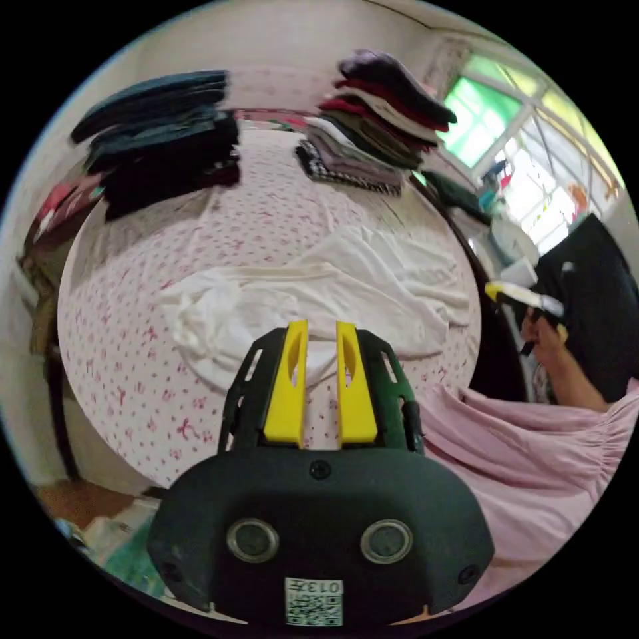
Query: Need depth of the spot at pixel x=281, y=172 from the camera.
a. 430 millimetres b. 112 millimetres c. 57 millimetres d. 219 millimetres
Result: a. 430 millimetres
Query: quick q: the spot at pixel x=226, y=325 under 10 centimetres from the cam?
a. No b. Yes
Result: a. No
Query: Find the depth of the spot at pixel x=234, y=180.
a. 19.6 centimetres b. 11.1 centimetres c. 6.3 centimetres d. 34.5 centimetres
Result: d. 34.5 centimetres
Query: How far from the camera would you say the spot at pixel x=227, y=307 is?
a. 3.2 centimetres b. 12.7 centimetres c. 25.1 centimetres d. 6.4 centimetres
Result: c. 25.1 centimetres
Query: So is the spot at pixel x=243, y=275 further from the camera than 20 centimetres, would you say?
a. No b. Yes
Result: b. Yes
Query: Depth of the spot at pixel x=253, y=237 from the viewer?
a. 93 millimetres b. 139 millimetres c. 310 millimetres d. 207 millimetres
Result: c. 310 millimetres
